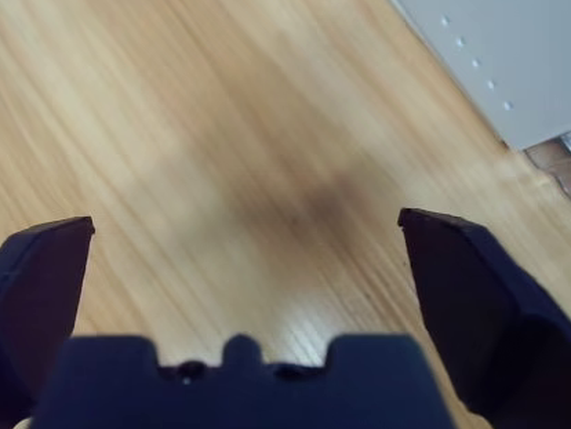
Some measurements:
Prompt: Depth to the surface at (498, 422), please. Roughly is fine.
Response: ~4 inches.

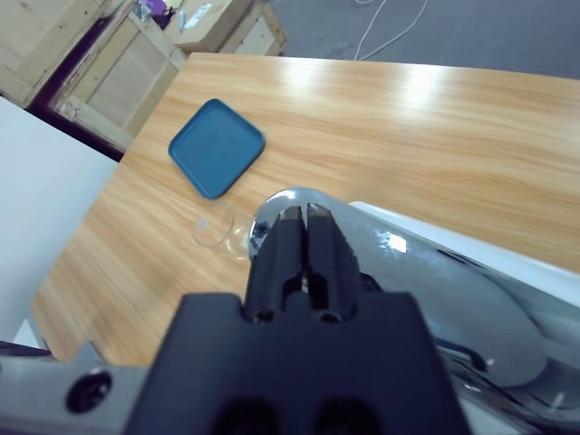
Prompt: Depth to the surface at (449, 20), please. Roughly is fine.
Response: ~54 inches.

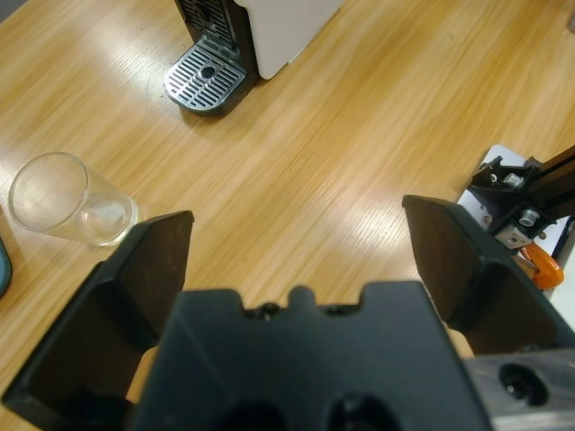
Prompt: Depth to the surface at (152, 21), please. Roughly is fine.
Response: ~16 inches.

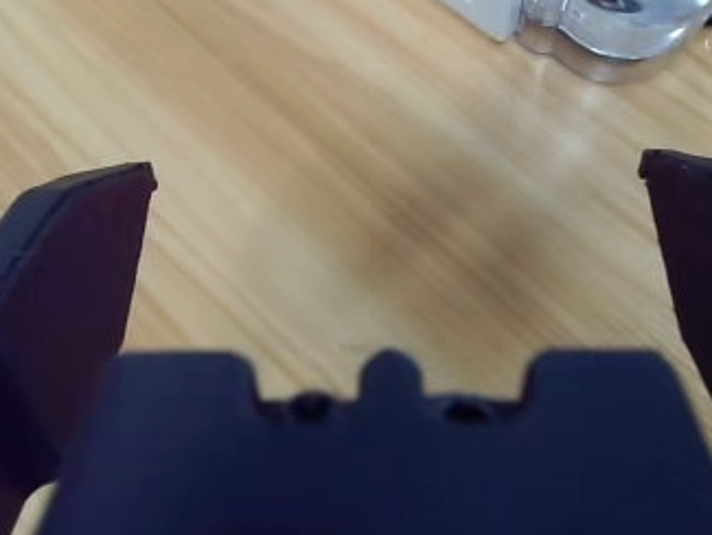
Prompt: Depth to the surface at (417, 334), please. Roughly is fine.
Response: ~11 inches.

